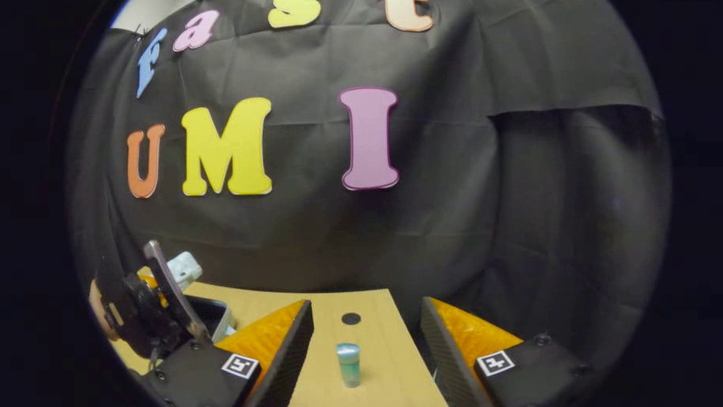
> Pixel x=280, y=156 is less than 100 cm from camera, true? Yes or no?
Yes.
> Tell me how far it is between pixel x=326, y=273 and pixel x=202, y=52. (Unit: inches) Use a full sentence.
distance from pixel x=326, y=273 to pixel x=202, y=52 is roughly 38.3 in
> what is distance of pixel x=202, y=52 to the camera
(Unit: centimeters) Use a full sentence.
The distance from the camera to pixel x=202, y=52 is 56.9 cm.
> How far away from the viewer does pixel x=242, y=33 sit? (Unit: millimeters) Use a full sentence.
In this image, the depth of pixel x=242, y=33 is roughly 568 mm.
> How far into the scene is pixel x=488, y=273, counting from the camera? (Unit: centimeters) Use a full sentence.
Relative to the camera, pixel x=488, y=273 sits at a depth of 77.7 cm.
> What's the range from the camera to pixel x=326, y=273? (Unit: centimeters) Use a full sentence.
Measured from the camera, pixel x=326, y=273 is 74.4 cm away.
